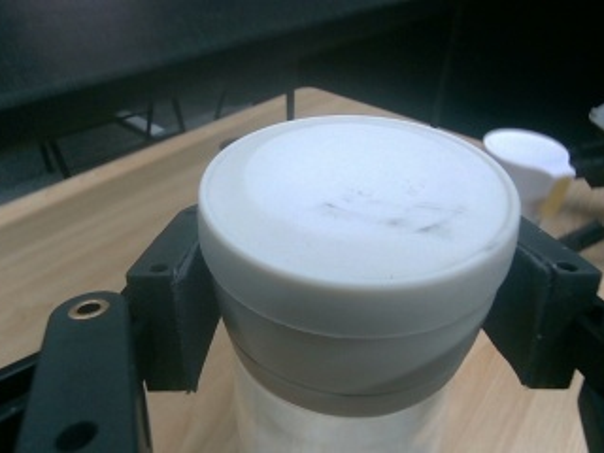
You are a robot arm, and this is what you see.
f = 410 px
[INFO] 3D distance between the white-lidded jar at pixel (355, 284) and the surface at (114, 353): 38 millimetres
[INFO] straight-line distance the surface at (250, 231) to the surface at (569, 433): 347 millimetres
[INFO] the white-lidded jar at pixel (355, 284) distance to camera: 62 millimetres
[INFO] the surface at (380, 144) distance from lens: 95 millimetres
